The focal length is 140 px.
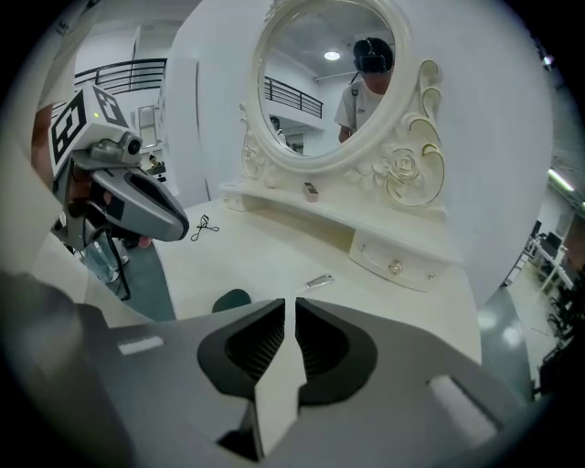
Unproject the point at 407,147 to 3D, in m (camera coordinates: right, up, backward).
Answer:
(0.228, 0.162, -0.194)

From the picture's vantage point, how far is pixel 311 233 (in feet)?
1.182

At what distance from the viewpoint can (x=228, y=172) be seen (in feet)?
2.538

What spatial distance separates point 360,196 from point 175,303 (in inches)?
16.96

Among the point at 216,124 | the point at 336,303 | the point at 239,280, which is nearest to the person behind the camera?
the point at 336,303

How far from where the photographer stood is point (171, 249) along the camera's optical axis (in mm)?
291

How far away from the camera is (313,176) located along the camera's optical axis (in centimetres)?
37.2

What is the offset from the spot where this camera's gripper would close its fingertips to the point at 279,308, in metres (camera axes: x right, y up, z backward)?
(-0.001, -0.005, 0.011)

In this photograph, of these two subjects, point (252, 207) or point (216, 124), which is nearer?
point (252, 207)

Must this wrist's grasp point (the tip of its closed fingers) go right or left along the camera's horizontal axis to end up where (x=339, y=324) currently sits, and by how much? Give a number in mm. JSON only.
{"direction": "right", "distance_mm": 34}

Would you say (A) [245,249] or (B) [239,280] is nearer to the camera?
(B) [239,280]

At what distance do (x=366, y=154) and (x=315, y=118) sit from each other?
5000 millimetres

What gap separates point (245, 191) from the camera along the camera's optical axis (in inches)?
16.44

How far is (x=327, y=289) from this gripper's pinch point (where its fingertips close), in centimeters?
12.9

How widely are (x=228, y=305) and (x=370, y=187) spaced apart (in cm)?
35.6

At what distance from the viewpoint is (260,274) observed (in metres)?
0.237

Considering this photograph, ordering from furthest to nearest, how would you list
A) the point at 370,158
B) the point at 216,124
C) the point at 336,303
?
the point at 216,124, the point at 370,158, the point at 336,303

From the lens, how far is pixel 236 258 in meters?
0.275

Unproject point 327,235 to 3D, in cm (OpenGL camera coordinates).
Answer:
(10.0, -1.2, -35.1)

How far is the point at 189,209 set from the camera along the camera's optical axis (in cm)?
54.7

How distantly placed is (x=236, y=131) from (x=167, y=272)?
27.10 inches

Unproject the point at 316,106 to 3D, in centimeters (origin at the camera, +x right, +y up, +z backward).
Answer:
(88.9, 405.0, -353.9)

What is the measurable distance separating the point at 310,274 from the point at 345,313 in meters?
0.162

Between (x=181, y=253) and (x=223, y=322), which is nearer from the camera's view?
(x=223, y=322)

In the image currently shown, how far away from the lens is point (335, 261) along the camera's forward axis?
0.864 feet

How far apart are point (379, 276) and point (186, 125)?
142.7cm

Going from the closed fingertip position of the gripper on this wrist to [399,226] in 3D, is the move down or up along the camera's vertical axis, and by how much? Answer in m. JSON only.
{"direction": "up", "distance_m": 0.061}
